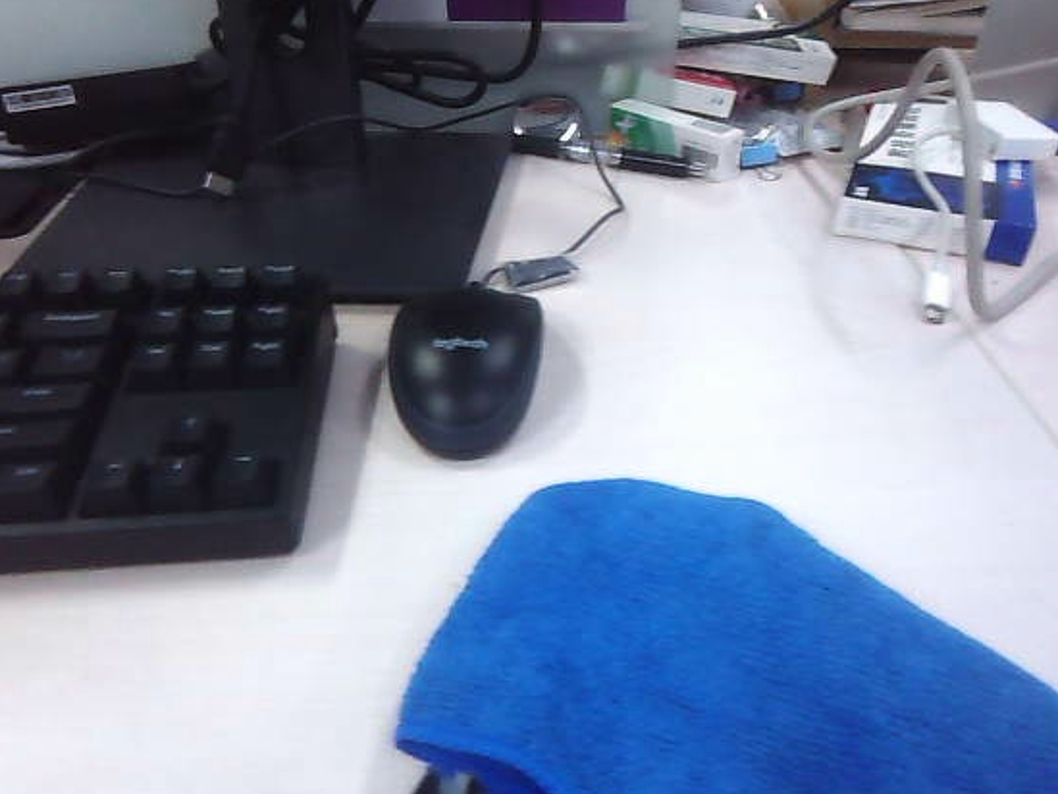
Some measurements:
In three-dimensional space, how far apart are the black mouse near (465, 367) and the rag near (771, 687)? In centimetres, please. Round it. 16
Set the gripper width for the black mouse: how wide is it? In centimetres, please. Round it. 6
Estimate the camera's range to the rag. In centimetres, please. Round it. 22
